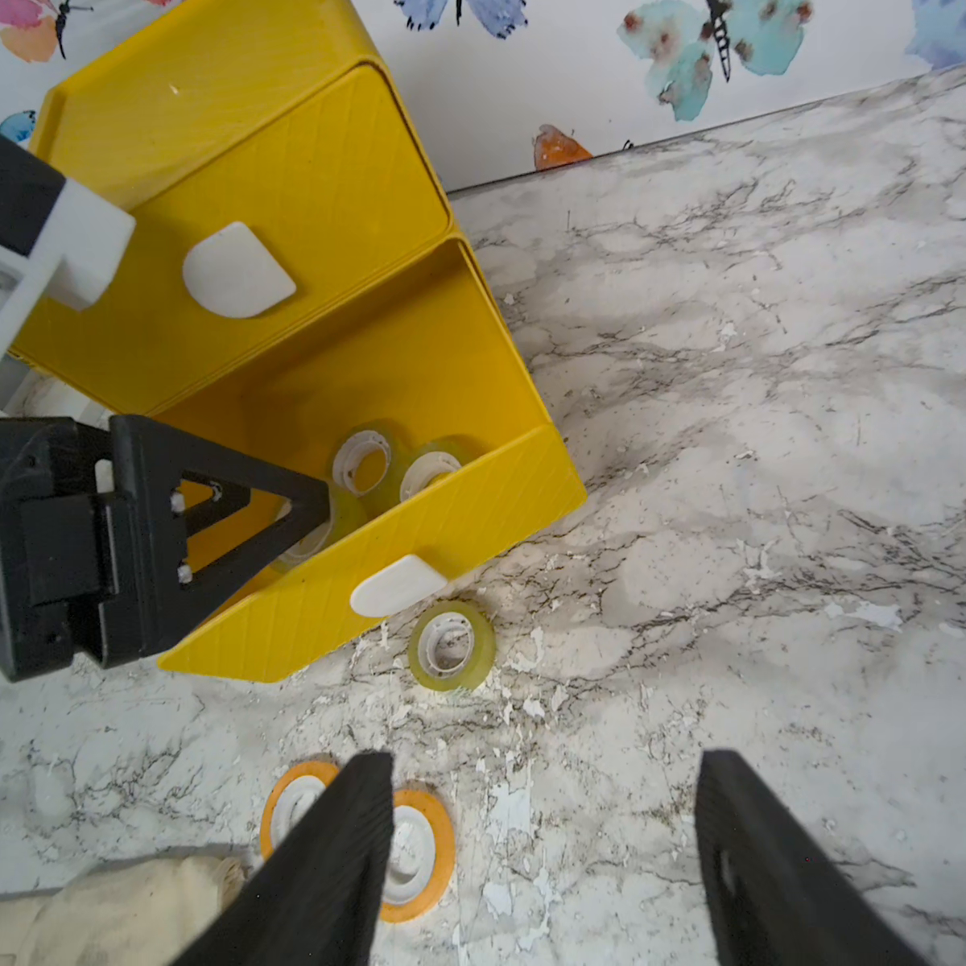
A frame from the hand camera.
How far sideways, vertically and forward or back is the marble at (908, 333) from the tool tip (cm)? Format: JSON Use signs: + is right and up and forward. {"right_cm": 22.5, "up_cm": 1.6, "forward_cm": 26.6}
I need the distance between the fingertips and the beige cloth at (130, 914). (in cm) Format: JSON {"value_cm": 35.5}
